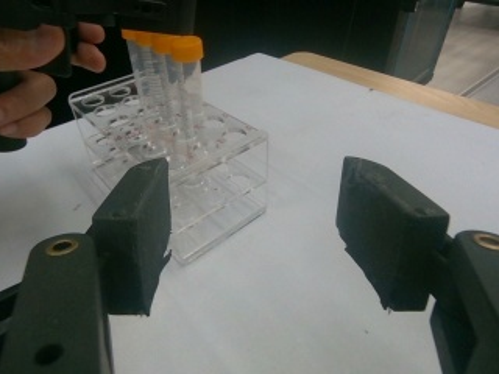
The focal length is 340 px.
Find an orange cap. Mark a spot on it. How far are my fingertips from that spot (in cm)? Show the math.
Where the fingertips would meet: pixel (257, 206), depth ~ 11.2 cm
Orange cap: pixel (187, 44), depth ~ 21.9 cm
Forward = object depth - fingertip depth = 21.9 - 11.2 = 10.7 cm
Right of the fingertips ~ -3.6 cm
Down from the fingertips ~ -9.9 cm
Distance = sqrt(forward**2 + right**2 + down**2) = sqrt(10.7**2 + (-3.6)**2 + (-9.9)**2) = 15.0 cm
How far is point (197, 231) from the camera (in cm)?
25.3
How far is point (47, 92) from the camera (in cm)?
20.7
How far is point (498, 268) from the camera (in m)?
0.062
